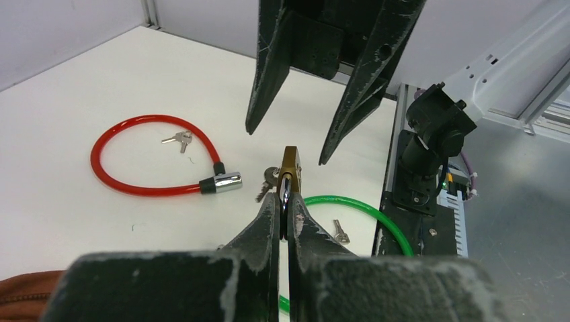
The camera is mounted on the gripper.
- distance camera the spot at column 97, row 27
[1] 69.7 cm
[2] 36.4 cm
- 1
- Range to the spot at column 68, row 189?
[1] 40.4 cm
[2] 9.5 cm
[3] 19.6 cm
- 1
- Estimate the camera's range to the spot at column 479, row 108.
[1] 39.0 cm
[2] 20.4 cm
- 1
